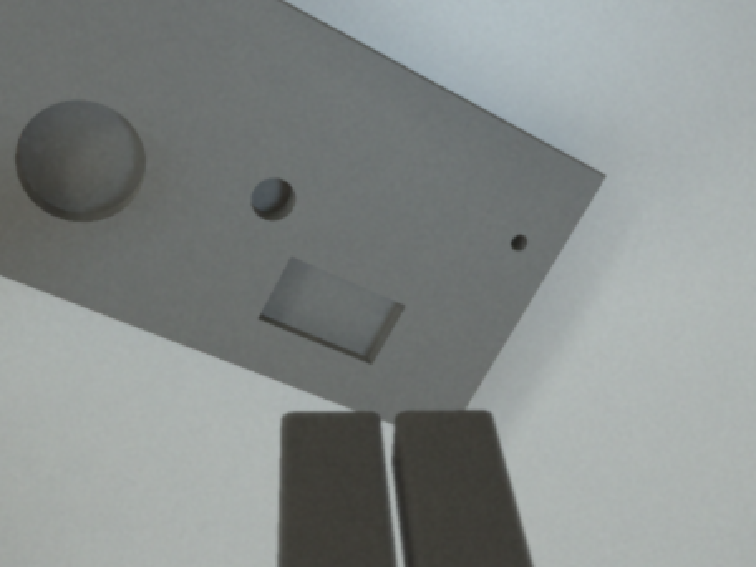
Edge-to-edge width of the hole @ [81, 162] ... 1 in
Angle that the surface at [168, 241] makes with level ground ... 0°
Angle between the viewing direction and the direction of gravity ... 27°
